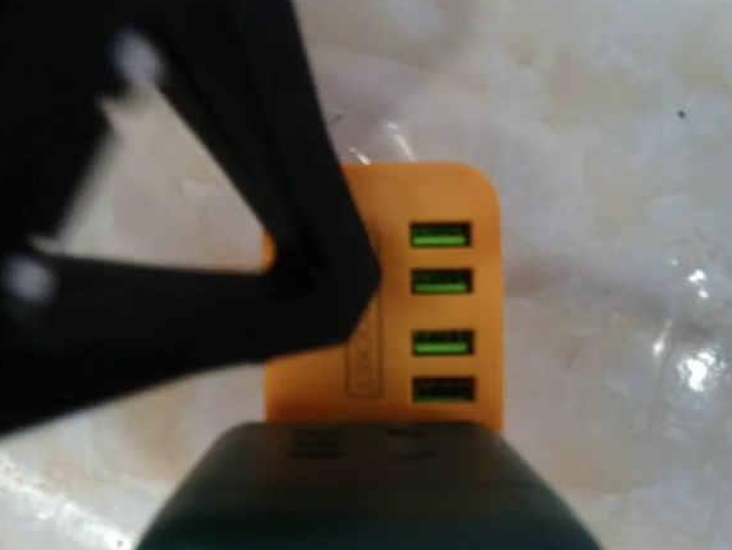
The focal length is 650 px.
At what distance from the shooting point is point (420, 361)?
0.13m

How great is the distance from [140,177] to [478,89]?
0.09 m

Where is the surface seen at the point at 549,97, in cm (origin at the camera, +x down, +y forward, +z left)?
(-4.8, 16.8, -5.0)

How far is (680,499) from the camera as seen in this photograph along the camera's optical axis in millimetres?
160

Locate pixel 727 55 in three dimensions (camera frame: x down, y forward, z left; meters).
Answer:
(-0.064, 0.170, -0.106)

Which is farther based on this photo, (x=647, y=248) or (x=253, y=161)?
(x=647, y=248)

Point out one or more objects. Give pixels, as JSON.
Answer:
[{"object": "dark green plug", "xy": [371, 506]}]

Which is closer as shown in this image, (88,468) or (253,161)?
(253,161)

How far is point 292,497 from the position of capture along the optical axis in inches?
2.80

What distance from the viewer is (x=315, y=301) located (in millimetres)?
98

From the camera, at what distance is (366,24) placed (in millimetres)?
169

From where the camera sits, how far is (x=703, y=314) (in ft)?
0.54

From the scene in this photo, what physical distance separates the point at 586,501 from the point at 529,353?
4.2 cm

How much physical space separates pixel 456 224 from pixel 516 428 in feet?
0.20

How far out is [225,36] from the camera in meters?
0.06

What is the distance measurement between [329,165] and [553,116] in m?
0.10

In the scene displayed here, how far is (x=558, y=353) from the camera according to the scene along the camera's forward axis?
0.16 meters

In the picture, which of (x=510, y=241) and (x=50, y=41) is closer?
(x=50, y=41)
